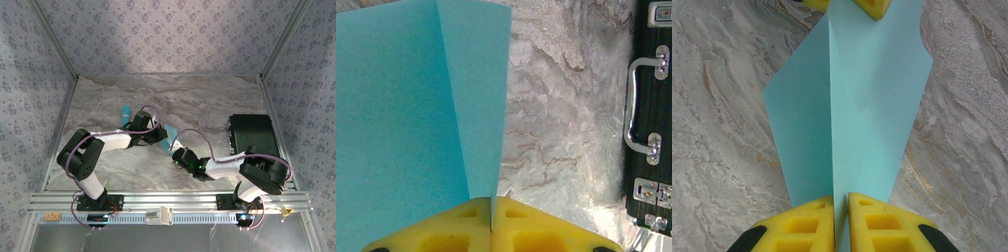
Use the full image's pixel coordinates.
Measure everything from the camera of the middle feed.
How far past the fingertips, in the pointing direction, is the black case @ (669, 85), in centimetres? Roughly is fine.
24
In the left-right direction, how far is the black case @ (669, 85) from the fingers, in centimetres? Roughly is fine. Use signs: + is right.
19
